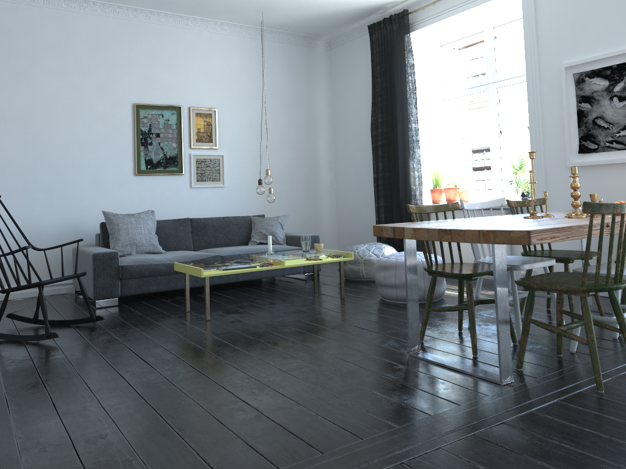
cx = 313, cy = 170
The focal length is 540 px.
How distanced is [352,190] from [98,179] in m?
3.16

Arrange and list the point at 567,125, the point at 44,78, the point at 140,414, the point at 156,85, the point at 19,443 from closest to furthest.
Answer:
the point at 19,443, the point at 140,414, the point at 567,125, the point at 44,78, the point at 156,85

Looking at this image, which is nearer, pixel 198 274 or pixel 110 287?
pixel 198 274

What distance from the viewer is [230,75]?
6.75 m

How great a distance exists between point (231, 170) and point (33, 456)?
16.0 feet

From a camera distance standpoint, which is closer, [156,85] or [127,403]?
[127,403]

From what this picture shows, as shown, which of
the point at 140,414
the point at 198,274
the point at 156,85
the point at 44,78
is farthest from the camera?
the point at 156,85

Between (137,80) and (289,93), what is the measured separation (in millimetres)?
2007

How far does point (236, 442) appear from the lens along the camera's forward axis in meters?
1.97

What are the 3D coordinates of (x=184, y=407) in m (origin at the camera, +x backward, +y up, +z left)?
(-2.32, -1.03, 0.56)

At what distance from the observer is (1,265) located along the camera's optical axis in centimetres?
388

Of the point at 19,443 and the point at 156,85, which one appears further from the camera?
the point at 156,85

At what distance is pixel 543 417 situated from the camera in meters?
2.09

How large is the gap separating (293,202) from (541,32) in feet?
12.0

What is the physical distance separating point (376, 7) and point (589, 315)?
15.5 feet

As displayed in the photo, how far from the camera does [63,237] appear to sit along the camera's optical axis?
5.58m

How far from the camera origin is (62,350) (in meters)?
3.33

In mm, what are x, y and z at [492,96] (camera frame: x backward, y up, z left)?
(-5864, 809, -1955)

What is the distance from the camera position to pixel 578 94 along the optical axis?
180 inches

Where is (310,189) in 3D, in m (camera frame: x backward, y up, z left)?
(-7.29, -0.25, 0.04)

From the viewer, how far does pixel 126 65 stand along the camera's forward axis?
6051 mm

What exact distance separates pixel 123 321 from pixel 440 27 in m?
4.43

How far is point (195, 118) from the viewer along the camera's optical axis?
254 inches
